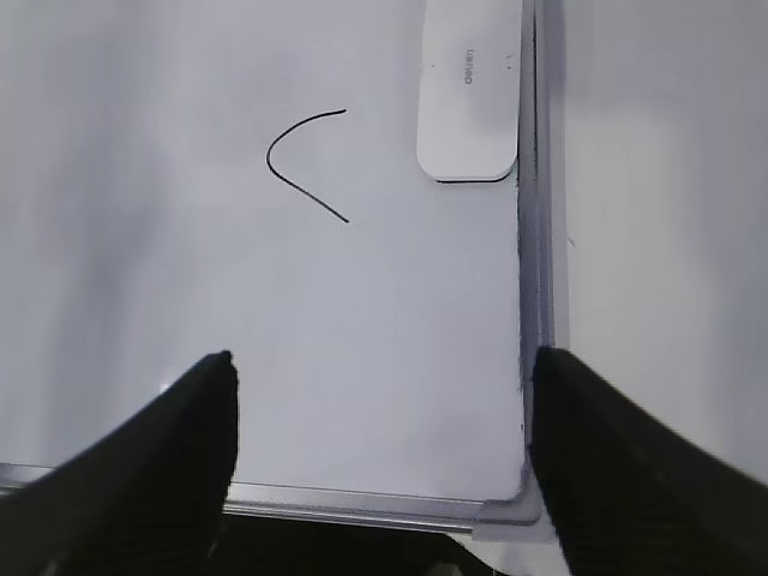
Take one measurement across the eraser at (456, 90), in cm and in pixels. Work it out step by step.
Actual size ≈ 6.3 cm
Endpoints: (419, 89), (519, 93)
Size in the image = sqrt((519 - 419)^2 + (93 - 89)^2) = 100 px
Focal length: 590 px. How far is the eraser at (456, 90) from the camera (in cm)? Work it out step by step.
Distance from the camera = focal length * actual size / size in the image = 590 * 6.3 / 100 = 37.2 cm
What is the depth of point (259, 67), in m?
0.435
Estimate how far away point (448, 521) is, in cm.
35.9
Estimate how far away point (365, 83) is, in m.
0.415
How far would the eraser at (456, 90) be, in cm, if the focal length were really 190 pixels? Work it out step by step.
Distance from the camera = focal length * actual size / size in the image = 190 * 6.3 / 100 = 12.0 cm
